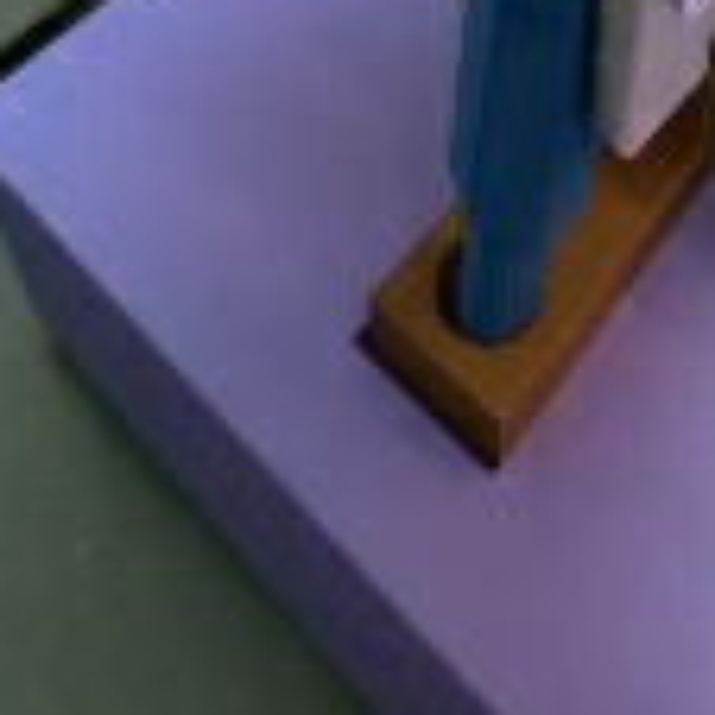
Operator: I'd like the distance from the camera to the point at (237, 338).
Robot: About 18.7 centimeters
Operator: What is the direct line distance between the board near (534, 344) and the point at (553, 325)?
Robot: About 0.5 centimeters
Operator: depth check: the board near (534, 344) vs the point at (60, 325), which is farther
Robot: The point at (60, 325)
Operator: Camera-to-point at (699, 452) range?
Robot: About 16.3 centimeters
